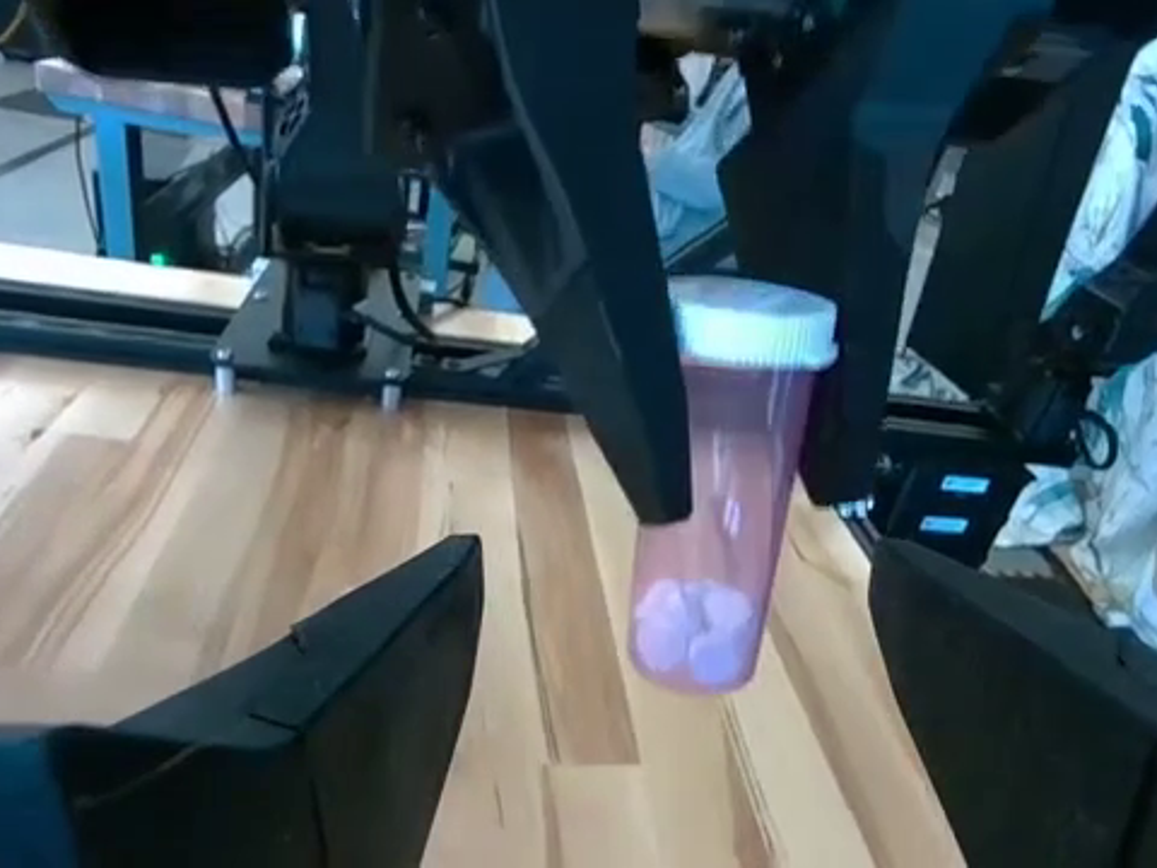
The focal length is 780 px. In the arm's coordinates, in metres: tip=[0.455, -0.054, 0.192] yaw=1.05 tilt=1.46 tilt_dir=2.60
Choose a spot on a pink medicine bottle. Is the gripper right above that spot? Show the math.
Pink medicine bottle: pixel (719, 517)
Spot straight below the gripper: (694, 576)
Error right in the picture ≈ 0.002 m
Error up in the picture ≈ 0.006 m
Picture right, in the arm's axes = (cos(yaw), sin(yaw)) = (cos(1.05), sin(1.05)) = (0.498, 0.867)
Picture up, in the arm's axes = (-sin(yaw), cos(yaw)) = (-0.867, 0.498)
Move = error right · picture right + error up · picture up = 0.002 · (0.498, 0.867) + 0.006 · (-0.867, 0.498) = (-0.004, 0.005) m
Goal = tip + move = (0.455, -0.054) + (-0.004, 0.005) = (0.451, -0.049) m
Distance to move = √((-0.004)² + 0.005²) = 0.006 m
Lined up (within 0.02 m)? 0.006 < 0.02, so yes
